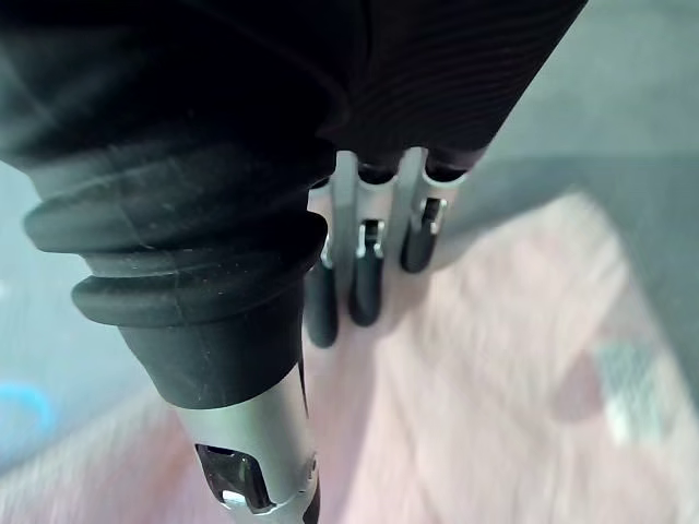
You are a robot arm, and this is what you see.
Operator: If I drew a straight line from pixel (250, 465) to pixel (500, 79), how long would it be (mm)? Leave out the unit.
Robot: 96
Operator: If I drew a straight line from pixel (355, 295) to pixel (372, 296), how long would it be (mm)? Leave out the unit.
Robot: 7
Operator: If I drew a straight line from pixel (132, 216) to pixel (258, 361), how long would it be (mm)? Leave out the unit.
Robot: 32
